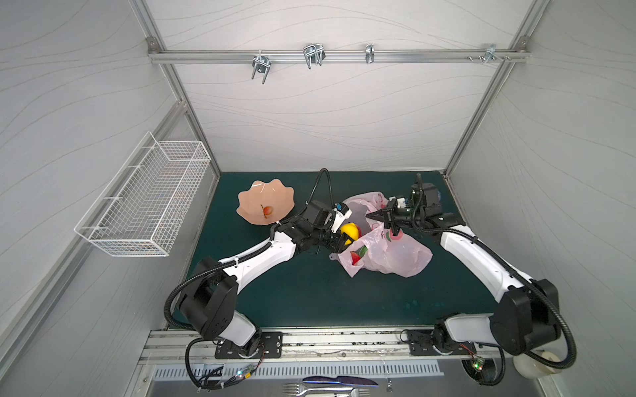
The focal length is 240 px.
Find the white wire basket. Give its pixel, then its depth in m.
(138, 215), 0.685 m
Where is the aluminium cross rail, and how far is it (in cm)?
(155, 56), 78.8 cm
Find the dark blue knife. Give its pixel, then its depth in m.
(343, 380), 0.694 m
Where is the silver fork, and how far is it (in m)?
(296, 388), 0.672 m
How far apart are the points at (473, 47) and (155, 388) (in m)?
1.469
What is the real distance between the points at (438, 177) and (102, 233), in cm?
132.5
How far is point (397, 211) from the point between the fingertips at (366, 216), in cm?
11.3
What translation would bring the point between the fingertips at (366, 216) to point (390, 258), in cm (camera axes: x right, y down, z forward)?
6.5, 12.6, -4.5
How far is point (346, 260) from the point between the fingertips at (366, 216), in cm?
15.9
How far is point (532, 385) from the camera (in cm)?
70.3
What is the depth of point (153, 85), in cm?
79.9
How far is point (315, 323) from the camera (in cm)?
80.2
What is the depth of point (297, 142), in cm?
113.4
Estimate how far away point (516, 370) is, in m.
0.708
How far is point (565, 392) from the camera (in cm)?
68.3
